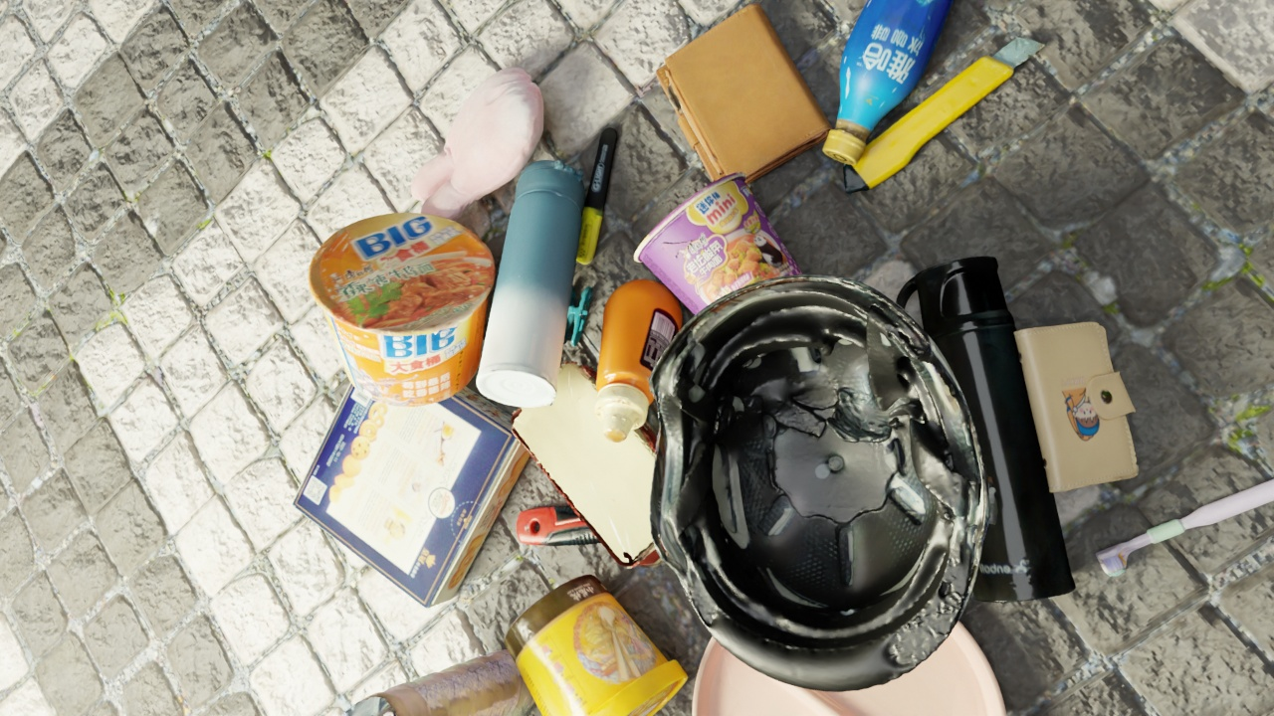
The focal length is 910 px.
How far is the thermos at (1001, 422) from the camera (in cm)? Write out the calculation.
Opposite edges: (942, 263), (1032, 599)
True span parallel to the image plane: about 25.7 cm
Span in pixels = sqrt((1032 - 942)^2 + (599 - 263)^2) = 348 px
Depth = focal length * true span / span in pixels = 910 * 25.7 / 348 = 67.2 cm
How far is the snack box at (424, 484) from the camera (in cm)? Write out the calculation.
Opposite edges: (469, 390), (373, 568)
True span parallel to the image plane: about 18.7 cm
Span in pixels = sqrt((469 - 373)^2 + (568 - 390)^2) = 202 px
Depth = focal length * true span / span in pixels = 910 * 18.7 / 202 = 84.2 cm
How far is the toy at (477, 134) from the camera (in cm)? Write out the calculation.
Opposite edges: (530, 75), (437, 215)
True span parallel to the image plane: about 15.3 cm
Span in pixels = sqrt((530 - 437)^2 + (215 - 75)^2) = 168 px
Depth = focal length * true span / span in pixels = 910 * 15.3 / 168 = 82.9 cm
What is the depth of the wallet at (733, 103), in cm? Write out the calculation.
Opposite edges: (702, 34), (778, 166)
True span parallel to the image plane: about 12.8 cm
Span in pixels = sqrt((778 - 702)^2 + (166 - 34)^2) = 152 px
Depth = focal length * true span / span in pixels = 910 * 12.8 / 152 = 76.6 cm
